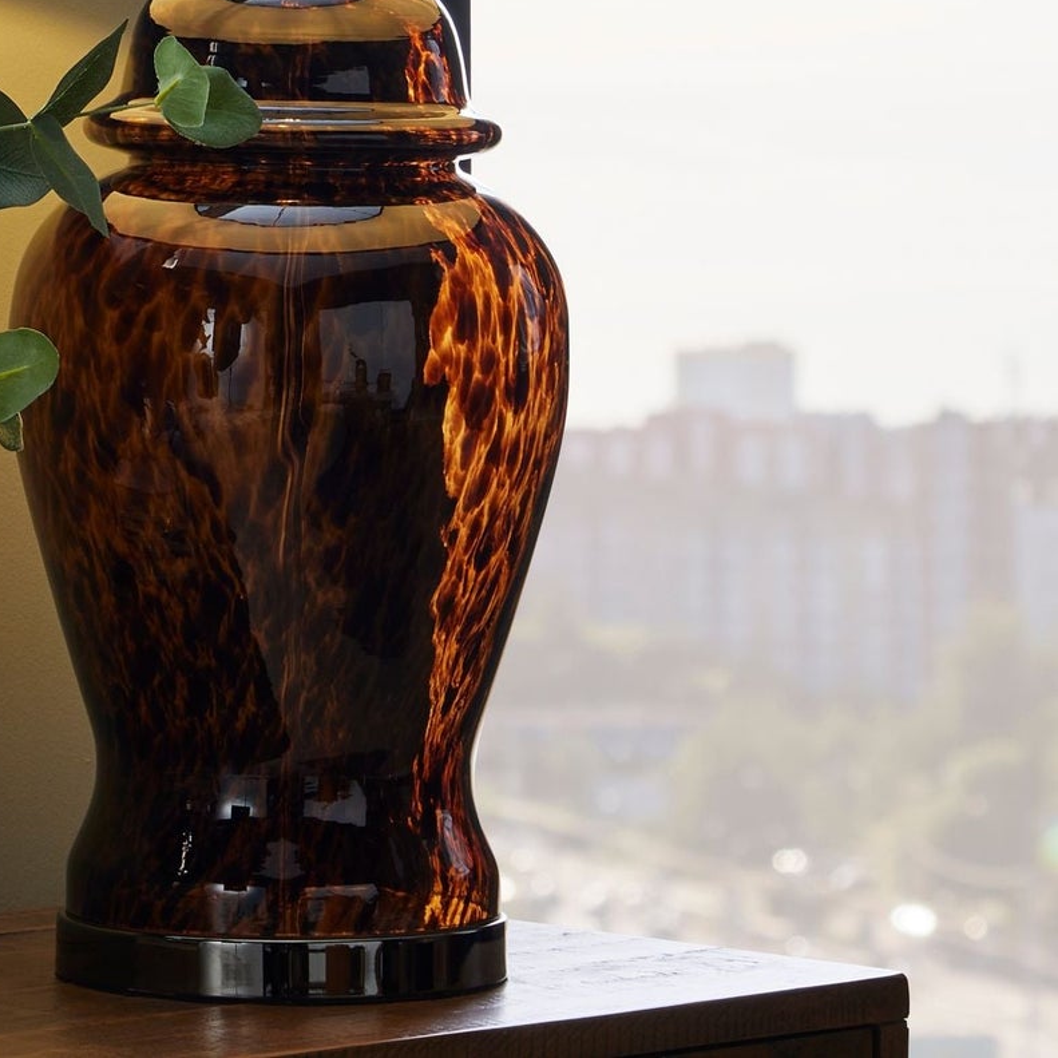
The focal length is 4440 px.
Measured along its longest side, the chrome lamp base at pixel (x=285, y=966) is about 18 cm.
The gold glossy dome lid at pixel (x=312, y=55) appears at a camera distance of 177 cm.
